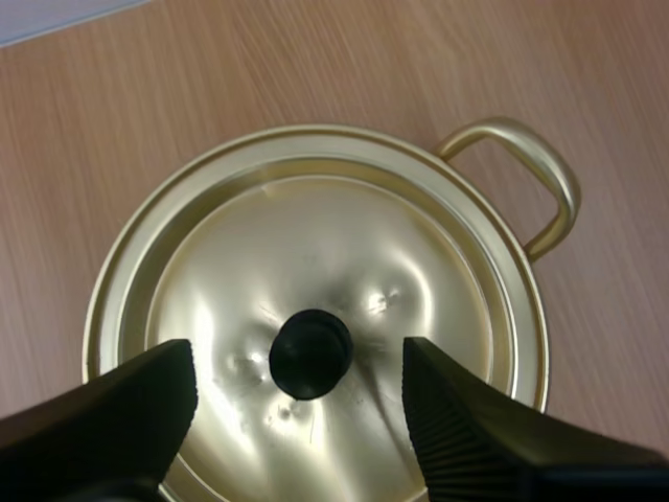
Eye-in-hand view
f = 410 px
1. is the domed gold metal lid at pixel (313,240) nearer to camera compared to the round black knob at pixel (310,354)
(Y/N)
N.
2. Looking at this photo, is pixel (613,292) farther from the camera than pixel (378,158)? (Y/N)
Y.
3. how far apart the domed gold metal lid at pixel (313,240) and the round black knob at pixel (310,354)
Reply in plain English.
Somewhere around 47 millimeters.
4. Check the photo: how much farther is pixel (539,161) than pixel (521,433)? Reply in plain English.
About 71 millimeters further away.
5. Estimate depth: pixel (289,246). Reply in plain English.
Roughly 157 millimeters.
